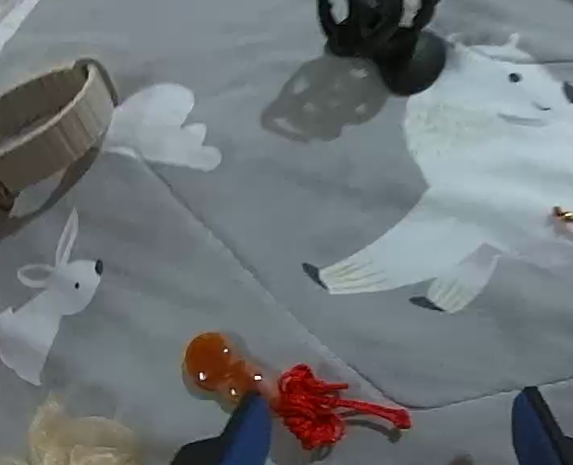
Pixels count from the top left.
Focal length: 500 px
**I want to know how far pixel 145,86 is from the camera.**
199 millimetres.

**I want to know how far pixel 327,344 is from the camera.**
148 millimetres.

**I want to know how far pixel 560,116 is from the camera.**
160 millimetres.

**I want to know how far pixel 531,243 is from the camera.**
146 millimetres.

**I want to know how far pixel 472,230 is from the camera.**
151 millimetres.

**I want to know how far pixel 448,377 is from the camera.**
137 millimetres.

